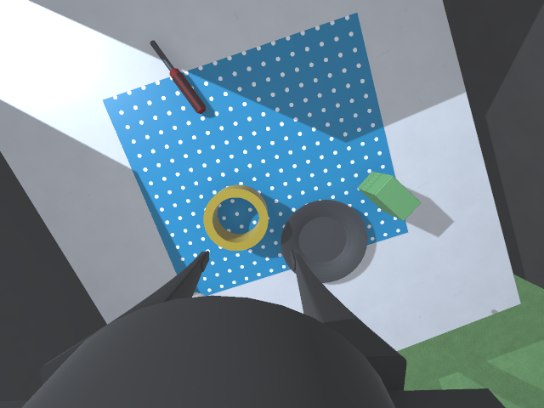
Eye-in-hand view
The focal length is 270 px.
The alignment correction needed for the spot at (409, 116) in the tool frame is 25.5 cm right and 11.3 cm up.
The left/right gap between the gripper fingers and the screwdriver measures 12.2 cm left.
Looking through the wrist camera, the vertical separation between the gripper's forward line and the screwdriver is 16.1 cm up.
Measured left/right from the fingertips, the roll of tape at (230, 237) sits 5.2 cm left.
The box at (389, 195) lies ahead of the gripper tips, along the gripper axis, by 24.5 cm.
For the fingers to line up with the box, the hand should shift 19.5 cm right.
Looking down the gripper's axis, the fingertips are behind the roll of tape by 29.3 cm.
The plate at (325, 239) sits 35.4 cm from the gripper's fingertips.
